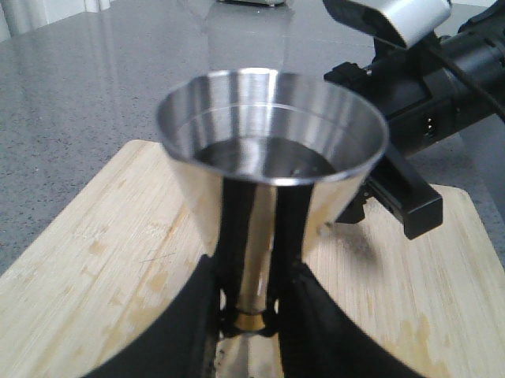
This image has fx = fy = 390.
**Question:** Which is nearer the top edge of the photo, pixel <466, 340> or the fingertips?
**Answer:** The fingertips.

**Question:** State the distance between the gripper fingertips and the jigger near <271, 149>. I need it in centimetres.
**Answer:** 4.2 cm.

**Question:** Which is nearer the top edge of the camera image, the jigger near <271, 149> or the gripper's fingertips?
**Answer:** The jigger near <271, 149>.

